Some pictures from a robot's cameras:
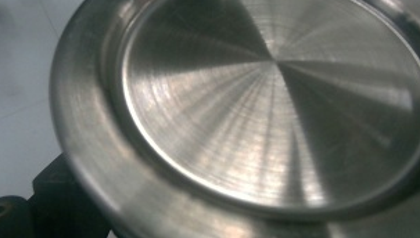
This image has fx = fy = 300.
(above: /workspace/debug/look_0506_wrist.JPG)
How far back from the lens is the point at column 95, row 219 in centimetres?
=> Somewhere near 7.9cm.
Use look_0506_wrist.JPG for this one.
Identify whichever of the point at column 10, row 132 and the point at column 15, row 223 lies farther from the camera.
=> The more distant is the point at column 10, row 132.
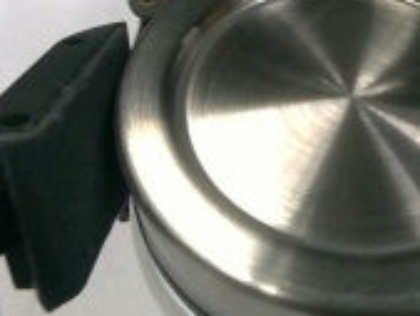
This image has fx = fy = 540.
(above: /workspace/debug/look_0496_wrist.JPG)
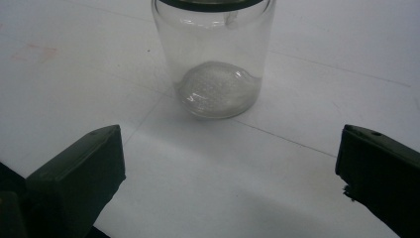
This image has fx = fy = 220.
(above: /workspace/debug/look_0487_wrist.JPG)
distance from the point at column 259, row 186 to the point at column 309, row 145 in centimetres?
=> Around 4.9cm, point to point.
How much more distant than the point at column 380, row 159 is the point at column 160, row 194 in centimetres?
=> Close to 7.5cm.
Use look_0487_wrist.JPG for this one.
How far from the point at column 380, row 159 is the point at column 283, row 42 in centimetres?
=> I'd say 17.9cm.
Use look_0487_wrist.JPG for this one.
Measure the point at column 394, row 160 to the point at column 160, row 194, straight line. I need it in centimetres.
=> 12.4cm
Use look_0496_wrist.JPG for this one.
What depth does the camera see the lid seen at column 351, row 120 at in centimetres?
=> The depth is 7.8cm.
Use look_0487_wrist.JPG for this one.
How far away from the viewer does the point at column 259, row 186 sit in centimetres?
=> It's roughly 14.2cm from the lens.
